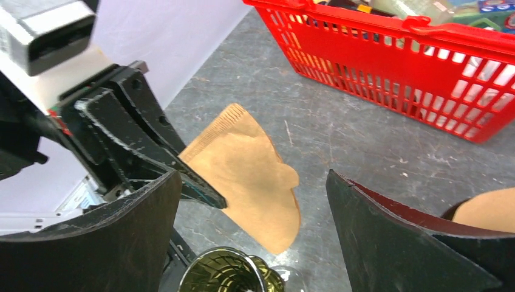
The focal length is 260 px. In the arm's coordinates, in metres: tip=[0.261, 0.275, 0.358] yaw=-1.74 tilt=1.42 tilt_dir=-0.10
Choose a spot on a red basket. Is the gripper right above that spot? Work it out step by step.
Red basket: pixel (433, 72)
Where the gripper would land: (289, 211)
Offset right in the image ≈ 0.174 m
Offset up in the image ≈ 0.184 m
Image right, in the arm's axes = (cos(yaw), sin(yaw)) = (cos(-1.74), sin(-1.74)) = (-0.168, -0.986)
Image up, in the arm's axes = (-sin(yaw), cos(yaw)) = (0.986, -0.168)
Move = offset right * image right + offset up * image up = 0.174 * (-0.168, -0.986) + 0.184 * (0.986, -0.168) = (0.152, -0.202) m
New position = tip + move = (0.261, 0.275) + (0.152, -0.202) = (0.413, 0.073) m
Distance to move = sqrt(0.152^2 + (-0.202)^2) = 0.253 m
Lined up (within 0.02 m)? 0.253 >= 0.02, so no
